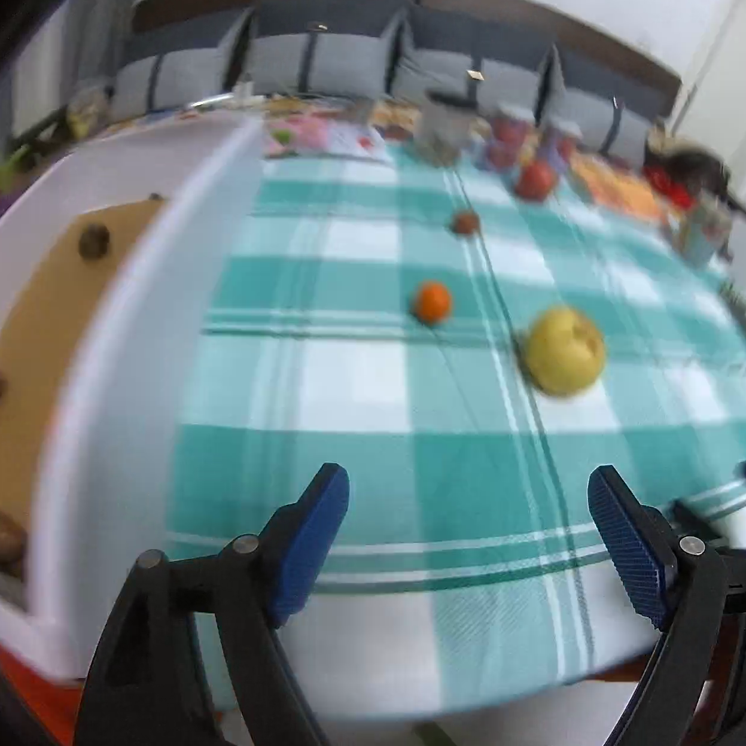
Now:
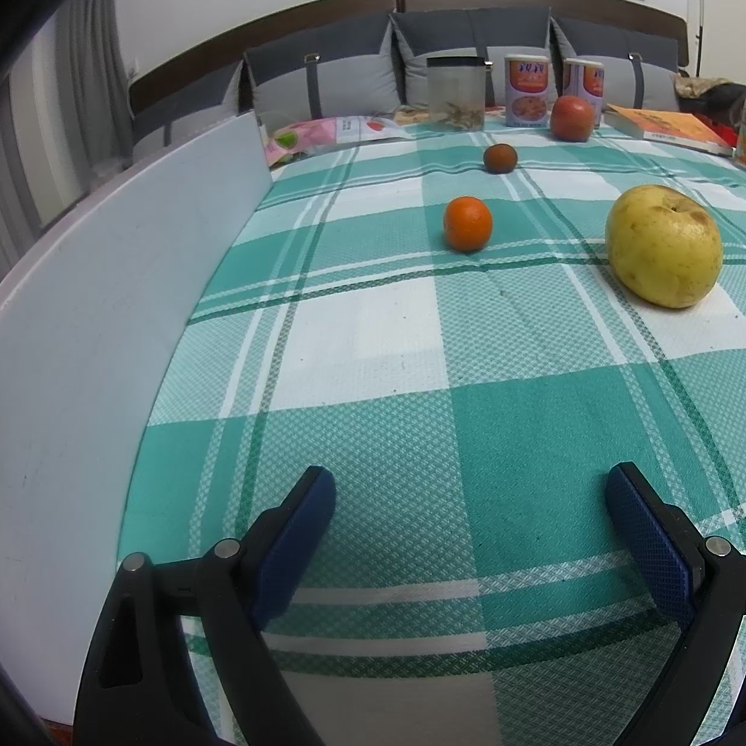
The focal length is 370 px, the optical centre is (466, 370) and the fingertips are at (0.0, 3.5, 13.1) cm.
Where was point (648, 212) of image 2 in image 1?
[557, 333]
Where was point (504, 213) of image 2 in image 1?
[459, 289]
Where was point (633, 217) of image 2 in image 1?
[546, 335]
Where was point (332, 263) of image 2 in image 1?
[326, 307]
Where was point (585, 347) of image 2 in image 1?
[495, 418]
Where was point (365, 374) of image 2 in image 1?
[354, 413]
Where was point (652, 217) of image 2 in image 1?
[558, 337]
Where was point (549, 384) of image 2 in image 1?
[470, 439]
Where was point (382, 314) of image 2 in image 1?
[366, 368]
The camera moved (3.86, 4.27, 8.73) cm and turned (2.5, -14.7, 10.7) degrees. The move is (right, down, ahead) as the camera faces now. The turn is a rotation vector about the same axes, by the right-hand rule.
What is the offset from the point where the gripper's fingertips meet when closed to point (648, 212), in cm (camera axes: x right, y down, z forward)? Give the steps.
Match in image 1: (557, 333)
Lens distortion: too large to triangulate
Depth by eye ≈ 14.8 cm
Right of the camera ≈ 8.6 cm
Down from the camera ≈ -7.5 cm
Offset = (right, down, depth) − fingertips = (8.6, -7.5, 14.8) − (0.0, 3.5, 13.1) = (8.6, -11.0, 1.7) cm
Between the fingers? no
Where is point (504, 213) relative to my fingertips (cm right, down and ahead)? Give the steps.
Match in image 1: (459, 289)
Lens distortion: too large to triangulate
Depth by eye ≈ 24.1 cm
Right of the camera ≈ 2.7 cm
Down from the camera ≈ -11.0 cm
Offset = (right, down, depth) − fingertips = (2.7, -11.0, 24.1) − (0.0, 3.5, 13.1) = (2.7, -14.5, 11.0) cm
Between the fingers? no
